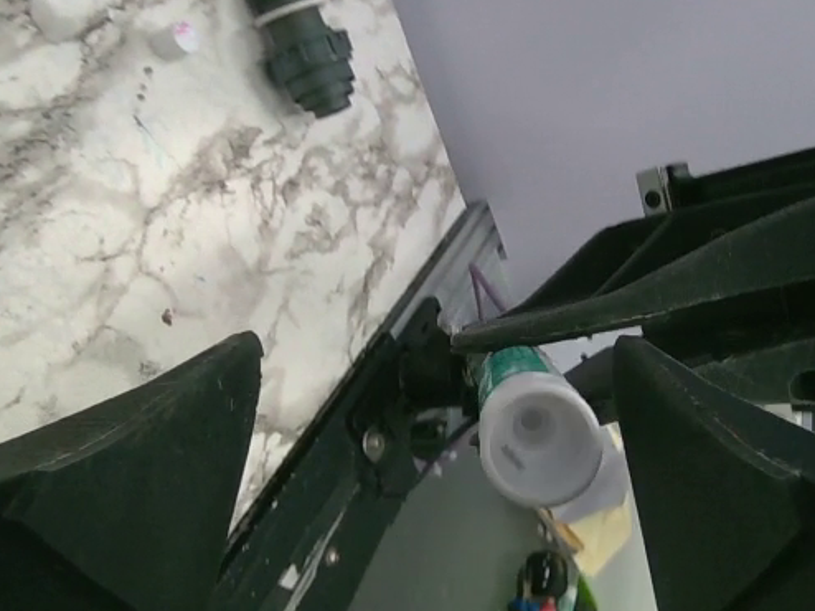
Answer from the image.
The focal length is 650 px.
Question: whats the distance to the black ribbed hose from the gripper fingers
A. 38.6cm
B. 83.2cm
Answer: A

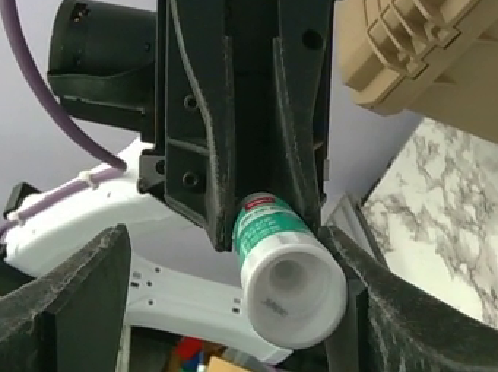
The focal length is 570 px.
Question: whats the distance to the glue stick at <292, 279> from the gripper fingers
A. 3.9cm
B. 1.9cm
C. 15.9cm
D. 7.9cm
Answer: A

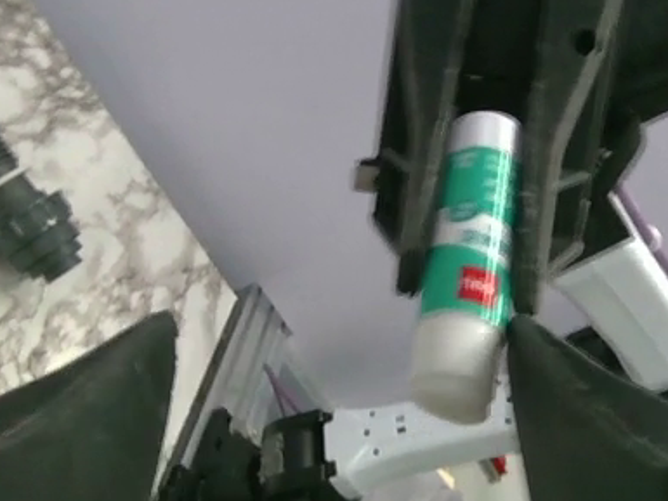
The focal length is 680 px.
Question: whats the distance to the glue stick from the gripper fingers
A. 2.8cm
B. 5.6cm
C. 1.4cm
D. 0.7cm
Answer: A

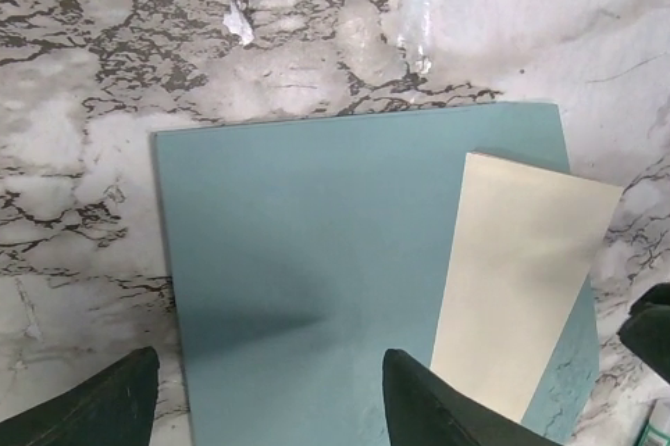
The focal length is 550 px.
Question: whats the distance to the teal paper at <310, 227> from the gripper fingers
A. 4.1cm
B. 7.4cm
Answer: A

